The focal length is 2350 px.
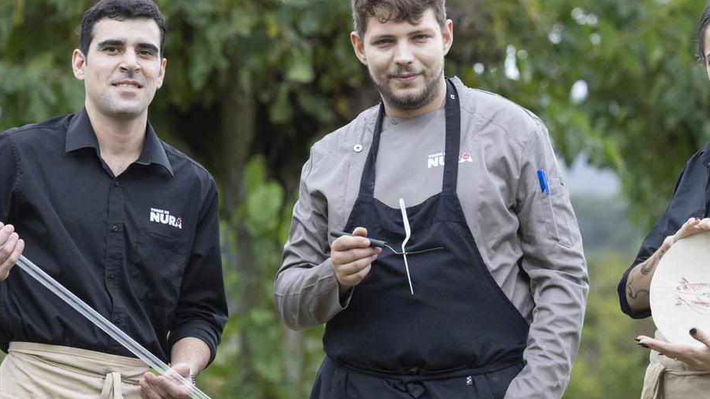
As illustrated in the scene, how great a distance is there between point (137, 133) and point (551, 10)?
6.32 meters

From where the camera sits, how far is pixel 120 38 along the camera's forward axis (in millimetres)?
6646

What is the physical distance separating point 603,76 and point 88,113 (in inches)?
303

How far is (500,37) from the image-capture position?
38.8 feet

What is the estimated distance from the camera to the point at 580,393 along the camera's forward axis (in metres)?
26.9

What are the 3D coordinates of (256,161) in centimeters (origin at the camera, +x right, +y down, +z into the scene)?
(-45, -17, 1075)

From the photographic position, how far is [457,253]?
5.92 metres

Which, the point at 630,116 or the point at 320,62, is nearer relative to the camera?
the point at 320,62

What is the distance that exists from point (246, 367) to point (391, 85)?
5162mm

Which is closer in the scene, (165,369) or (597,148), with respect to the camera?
(165,369)

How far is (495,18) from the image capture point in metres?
12.0

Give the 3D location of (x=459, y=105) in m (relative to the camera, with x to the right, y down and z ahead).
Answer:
(0.28, -0.25, 6.25)

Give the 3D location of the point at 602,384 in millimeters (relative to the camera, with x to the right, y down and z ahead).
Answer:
(2884, 2157, 27327)

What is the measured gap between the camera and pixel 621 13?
13430 millimetres

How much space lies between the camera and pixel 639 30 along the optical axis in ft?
43.3

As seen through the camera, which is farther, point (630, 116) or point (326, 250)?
point (630, 116)

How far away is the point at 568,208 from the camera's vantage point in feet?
19.9

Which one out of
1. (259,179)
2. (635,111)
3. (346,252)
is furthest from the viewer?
(635,111)

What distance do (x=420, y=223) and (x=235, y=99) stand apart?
6080mm

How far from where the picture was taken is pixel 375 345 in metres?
6.00

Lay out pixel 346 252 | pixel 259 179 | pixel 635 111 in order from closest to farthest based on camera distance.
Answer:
pixel 346 252 < pixel 259 179 < pixel 635 111

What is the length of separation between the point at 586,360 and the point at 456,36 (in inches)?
735

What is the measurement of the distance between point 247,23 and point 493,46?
6.19ft
